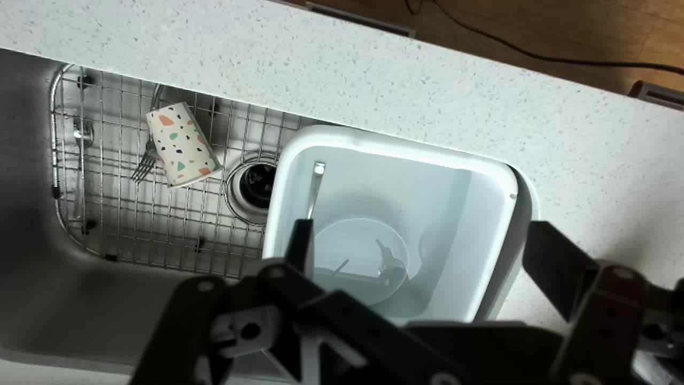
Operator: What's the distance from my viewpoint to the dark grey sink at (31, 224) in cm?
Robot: 62.4
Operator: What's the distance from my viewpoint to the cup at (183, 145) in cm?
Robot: 56.1
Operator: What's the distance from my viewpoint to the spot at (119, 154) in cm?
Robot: 65.0
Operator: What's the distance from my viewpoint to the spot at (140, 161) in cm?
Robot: 65.5
